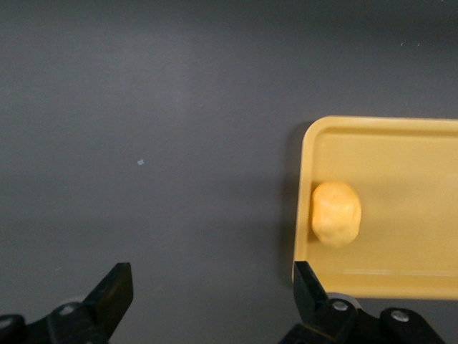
[request] What does the potato measure lengthwise?
[reply] Best guess, 91 millimeters.
[request] Looking at the picture, what's the actual width of the potato?
[reply] That'd be about 63 millimeters.
